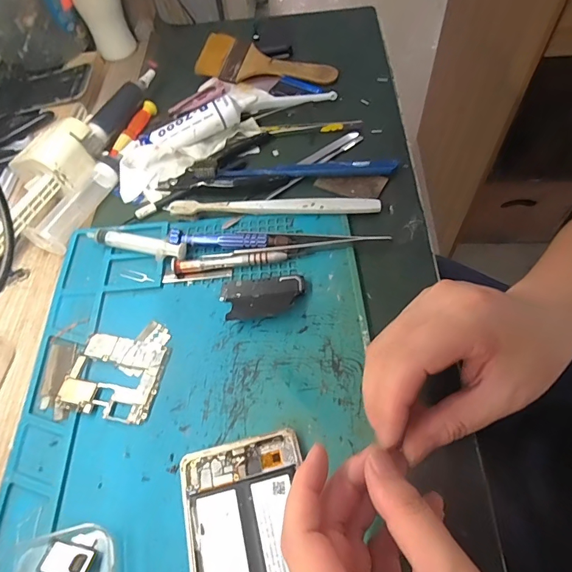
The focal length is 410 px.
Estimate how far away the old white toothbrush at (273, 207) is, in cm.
36.1
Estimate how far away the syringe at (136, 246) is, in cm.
34.9
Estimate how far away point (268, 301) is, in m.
0.312
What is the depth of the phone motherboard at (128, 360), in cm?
29.7
